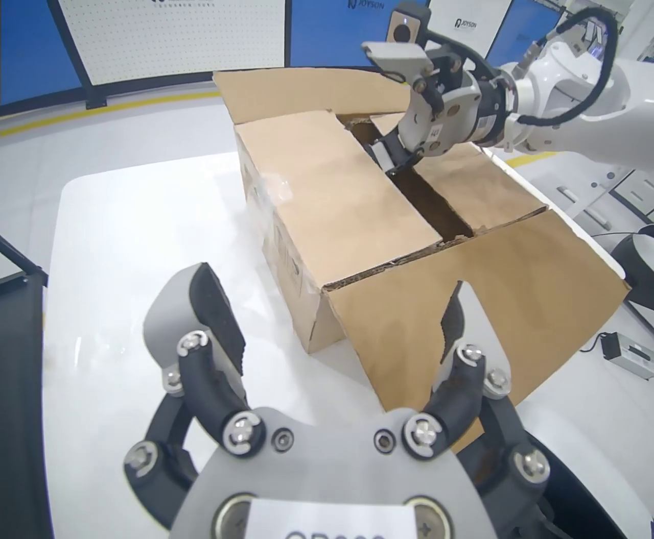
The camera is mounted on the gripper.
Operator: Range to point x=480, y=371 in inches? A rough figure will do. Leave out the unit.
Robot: 3
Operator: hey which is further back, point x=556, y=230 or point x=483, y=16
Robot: point x=483, y=16
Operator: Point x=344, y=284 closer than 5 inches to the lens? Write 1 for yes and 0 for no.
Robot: 0
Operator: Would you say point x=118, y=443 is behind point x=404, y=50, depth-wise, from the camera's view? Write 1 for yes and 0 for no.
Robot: 1
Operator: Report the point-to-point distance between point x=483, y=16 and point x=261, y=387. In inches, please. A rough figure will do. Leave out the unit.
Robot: 162
